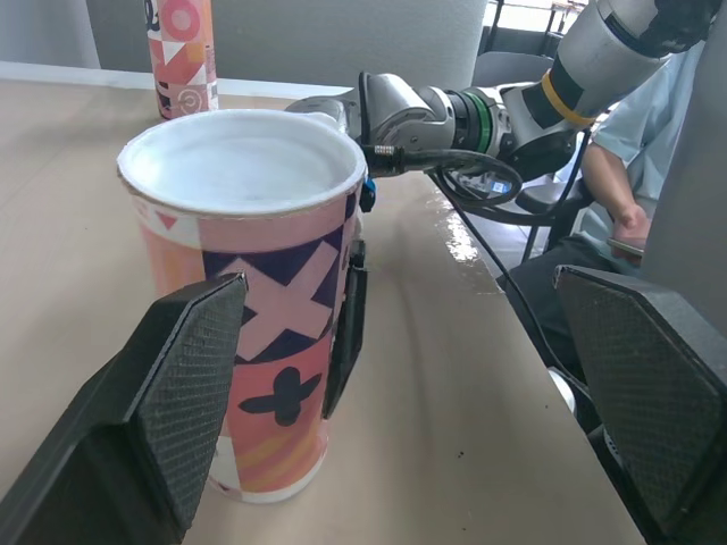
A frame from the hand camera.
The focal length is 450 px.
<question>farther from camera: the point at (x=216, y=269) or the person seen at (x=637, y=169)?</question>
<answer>person seen at (x=637, y=169)</answer>
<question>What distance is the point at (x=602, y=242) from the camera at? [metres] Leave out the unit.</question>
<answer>0.984</answer>
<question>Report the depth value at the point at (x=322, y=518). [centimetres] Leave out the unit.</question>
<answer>18.4</answer>
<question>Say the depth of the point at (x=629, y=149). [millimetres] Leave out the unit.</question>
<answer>965</answer>
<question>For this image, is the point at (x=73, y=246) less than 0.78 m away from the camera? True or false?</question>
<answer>true</answer>
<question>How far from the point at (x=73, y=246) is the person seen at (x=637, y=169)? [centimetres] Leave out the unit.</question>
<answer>107.7</answer>
